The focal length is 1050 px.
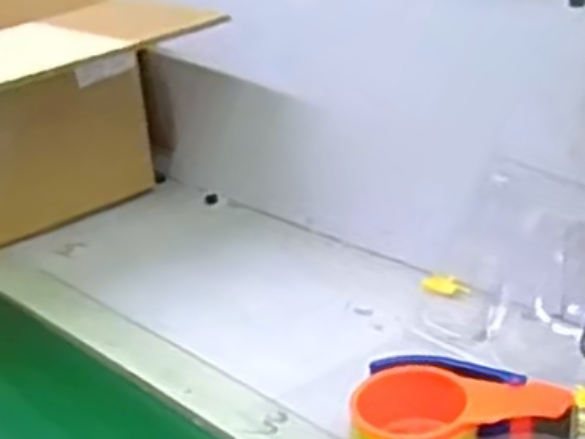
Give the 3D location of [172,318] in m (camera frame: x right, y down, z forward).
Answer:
(-0.108, 0.089, 0.933)

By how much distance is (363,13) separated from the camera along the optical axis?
92.6 centimetres

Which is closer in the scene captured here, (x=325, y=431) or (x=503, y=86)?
(x=325, y=431)

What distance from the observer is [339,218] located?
103.3 centimetres

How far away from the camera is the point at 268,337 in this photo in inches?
34.91

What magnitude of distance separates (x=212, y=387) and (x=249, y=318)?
12.3 centimetres

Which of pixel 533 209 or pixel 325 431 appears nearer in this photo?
pixel 325 431

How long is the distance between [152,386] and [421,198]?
28.7 cm

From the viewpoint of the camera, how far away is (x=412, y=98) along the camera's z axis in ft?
3.00

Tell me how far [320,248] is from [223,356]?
0.21 m

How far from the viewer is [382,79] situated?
93.3cm

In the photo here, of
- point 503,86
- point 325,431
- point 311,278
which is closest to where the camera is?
point 325,431

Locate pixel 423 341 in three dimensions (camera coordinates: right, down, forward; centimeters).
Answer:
(10.5, 10.0, 85.5)

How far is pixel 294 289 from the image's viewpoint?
962mm

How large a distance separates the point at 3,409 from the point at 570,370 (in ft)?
1.43

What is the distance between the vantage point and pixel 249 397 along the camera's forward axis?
0.80 m

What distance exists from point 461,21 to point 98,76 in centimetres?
40.5

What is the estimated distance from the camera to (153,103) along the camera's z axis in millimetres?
1176

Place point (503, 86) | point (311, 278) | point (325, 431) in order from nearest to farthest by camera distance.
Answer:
point (325, 431) → point (503, 86) → point (311, 278)

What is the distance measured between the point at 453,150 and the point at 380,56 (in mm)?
107

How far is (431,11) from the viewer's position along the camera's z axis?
0.87 metres

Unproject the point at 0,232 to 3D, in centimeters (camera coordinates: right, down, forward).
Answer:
(-30.0, 1.4, 106.8)

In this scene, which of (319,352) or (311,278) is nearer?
(319,352)
